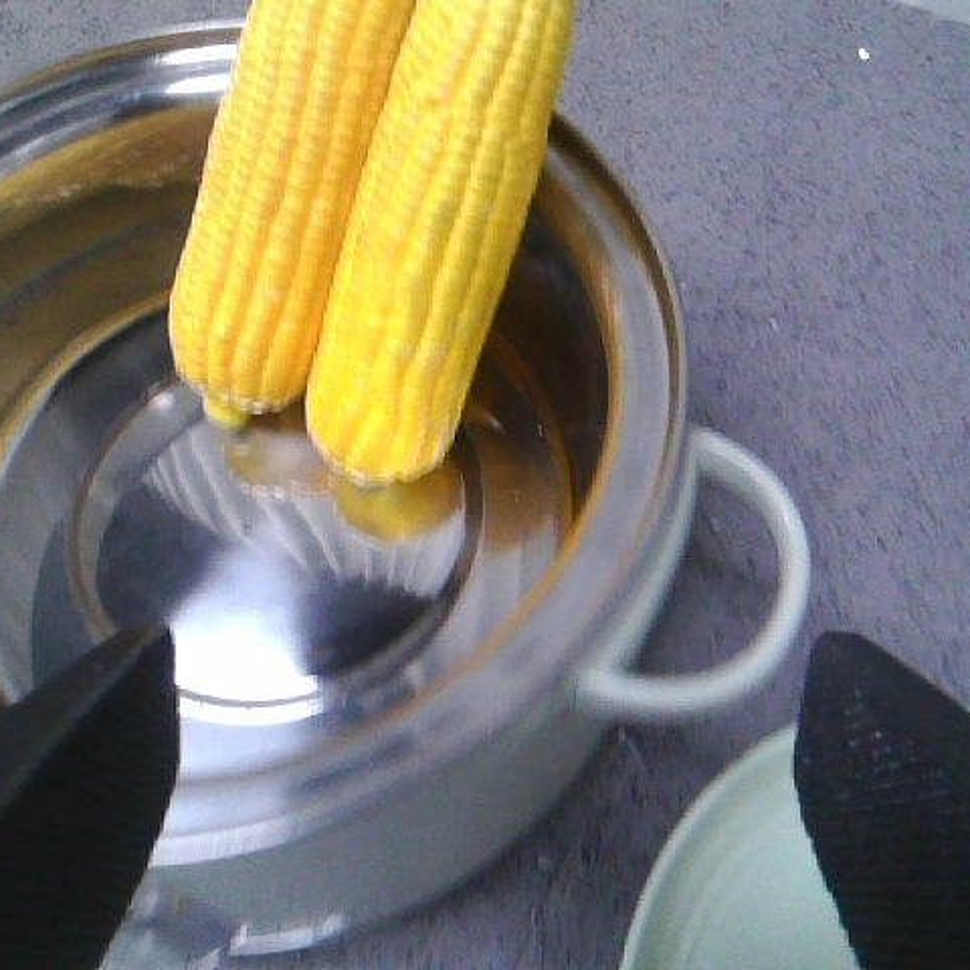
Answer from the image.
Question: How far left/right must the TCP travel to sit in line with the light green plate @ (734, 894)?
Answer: It's 0.071 m right.

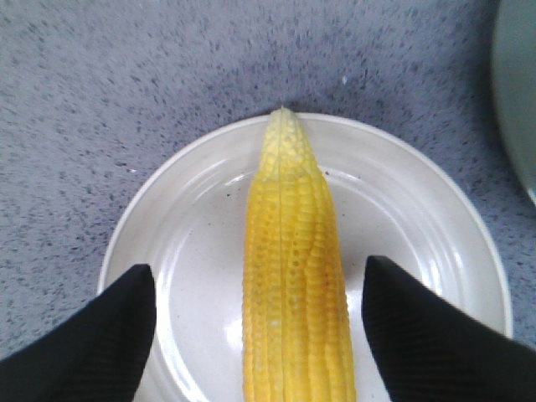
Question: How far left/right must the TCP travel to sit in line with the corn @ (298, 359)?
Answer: It's 0.018 m right.

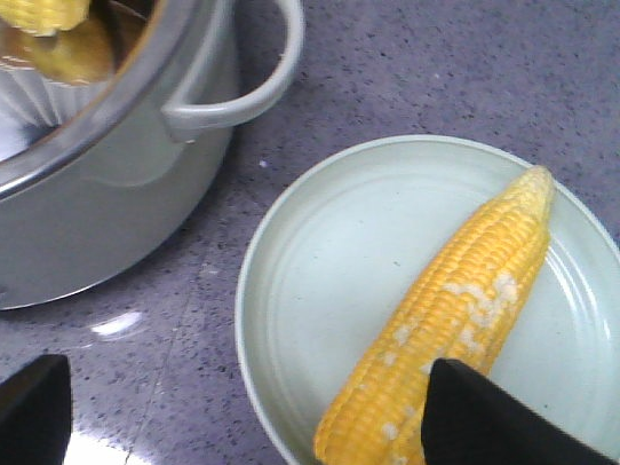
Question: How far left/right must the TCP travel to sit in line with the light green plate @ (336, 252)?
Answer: It's 0.046 m right.

